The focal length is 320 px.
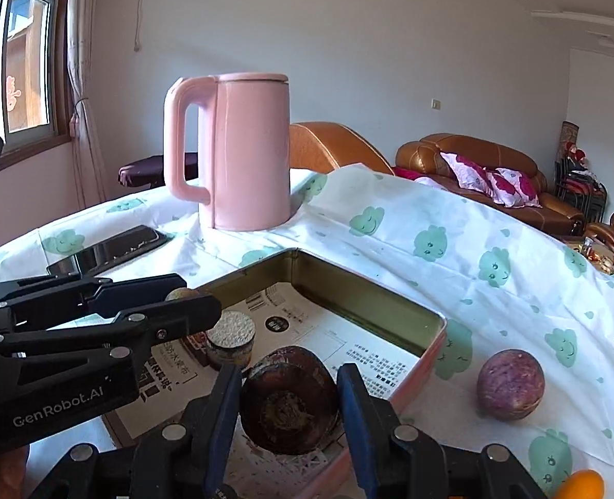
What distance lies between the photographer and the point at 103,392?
0.243 feet

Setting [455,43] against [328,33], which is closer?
[328,33]

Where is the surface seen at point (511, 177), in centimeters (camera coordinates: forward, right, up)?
(251.4, 194.3, 74.9)

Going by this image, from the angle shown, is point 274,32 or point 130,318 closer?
point 130,318

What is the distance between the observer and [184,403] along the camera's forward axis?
0.171 m

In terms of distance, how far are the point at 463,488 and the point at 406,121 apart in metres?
2.934

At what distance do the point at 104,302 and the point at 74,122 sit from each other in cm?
209.7

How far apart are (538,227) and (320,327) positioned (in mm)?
2863

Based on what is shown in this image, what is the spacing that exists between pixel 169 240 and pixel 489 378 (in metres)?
0.379

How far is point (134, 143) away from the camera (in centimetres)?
198.9

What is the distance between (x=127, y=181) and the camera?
161.7cm

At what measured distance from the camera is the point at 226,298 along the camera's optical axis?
0.778 ft

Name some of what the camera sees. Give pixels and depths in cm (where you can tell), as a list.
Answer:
- pale lid [232,335]: 19.4 cm
- small orange fruit [580,495]
- dark brown fruit [289,408]: 10.1 cm
- purple round fruit [511,384]: 15.4 cm

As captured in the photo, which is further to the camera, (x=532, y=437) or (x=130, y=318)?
(x=532, y=437)

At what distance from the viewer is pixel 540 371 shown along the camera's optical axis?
155mm

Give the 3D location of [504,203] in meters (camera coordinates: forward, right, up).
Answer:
(2.247, 1.632, 0.427)

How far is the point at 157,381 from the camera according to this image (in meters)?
0.181

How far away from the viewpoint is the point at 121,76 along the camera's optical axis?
174.2cm
